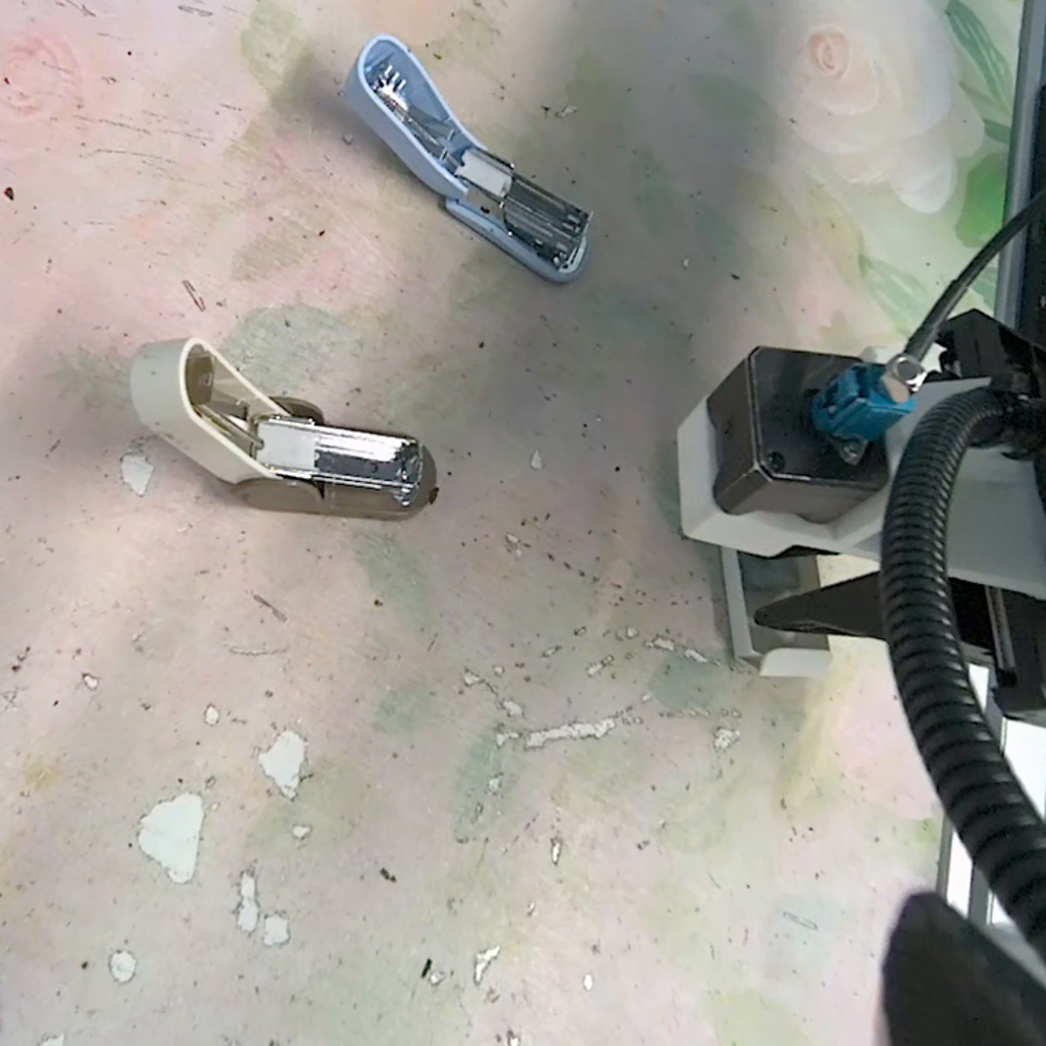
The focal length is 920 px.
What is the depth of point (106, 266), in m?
0.31
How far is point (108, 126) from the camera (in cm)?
33.0
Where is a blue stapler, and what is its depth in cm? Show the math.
Pixel: (528, 218)
Opposite edges: (356, 63), (579, 268)
Apparent size = √((579 - 356)² + (268 - 63)²) = 303 px
True size ≈ 11.0 cm
Distance = focal length × true size / apparent size = 920 × 11.0 / 303 = 33.4 cm
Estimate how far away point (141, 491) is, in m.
0.29
